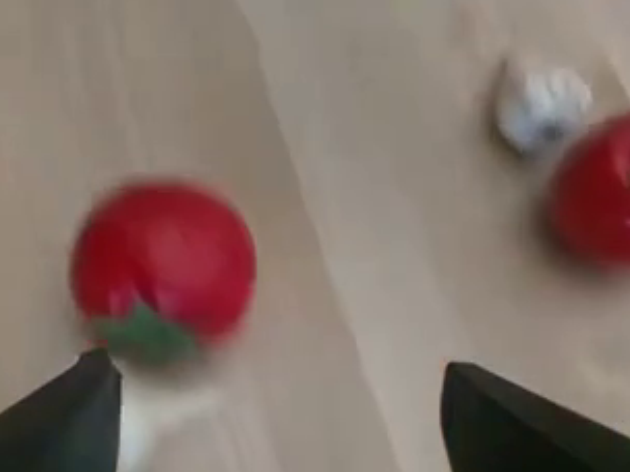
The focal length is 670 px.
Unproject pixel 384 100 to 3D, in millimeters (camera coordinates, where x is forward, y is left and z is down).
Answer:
(347, -33, -67)

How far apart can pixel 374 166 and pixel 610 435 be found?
25.2 cm

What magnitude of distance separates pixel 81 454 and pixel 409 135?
0.934 ft

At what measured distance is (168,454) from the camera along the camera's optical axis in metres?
0.255

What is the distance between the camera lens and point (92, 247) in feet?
0.748

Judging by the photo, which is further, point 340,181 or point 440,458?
point 340,181

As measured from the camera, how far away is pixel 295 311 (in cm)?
29.1

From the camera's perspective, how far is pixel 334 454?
0.270 metres

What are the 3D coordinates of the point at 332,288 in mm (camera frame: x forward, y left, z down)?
(299, -7, 24)

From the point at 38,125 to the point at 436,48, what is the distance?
0.207 metres

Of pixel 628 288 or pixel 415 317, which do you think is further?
pixel 628 288

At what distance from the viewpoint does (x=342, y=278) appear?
303 millimetres

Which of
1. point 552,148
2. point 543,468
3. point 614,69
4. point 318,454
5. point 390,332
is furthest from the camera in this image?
point 614,69

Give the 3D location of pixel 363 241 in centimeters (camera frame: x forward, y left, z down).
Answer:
(31.2, -2.1, 0.3)

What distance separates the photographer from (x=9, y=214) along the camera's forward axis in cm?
28.2

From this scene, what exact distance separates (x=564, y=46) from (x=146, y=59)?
0.224 metres

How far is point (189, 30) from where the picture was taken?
13.49 inches

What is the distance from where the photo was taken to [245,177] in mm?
313

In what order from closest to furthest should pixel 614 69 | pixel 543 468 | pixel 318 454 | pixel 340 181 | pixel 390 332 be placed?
pixel 543 468 < pixel 318 454 < pixel 390 332 < pixel 340 181 < pixel 614 69

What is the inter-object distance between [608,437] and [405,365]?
21.0 centimetres

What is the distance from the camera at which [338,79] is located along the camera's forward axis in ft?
1.140

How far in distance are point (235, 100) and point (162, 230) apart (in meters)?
0.122

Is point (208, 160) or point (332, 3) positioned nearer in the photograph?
point (208, 160)
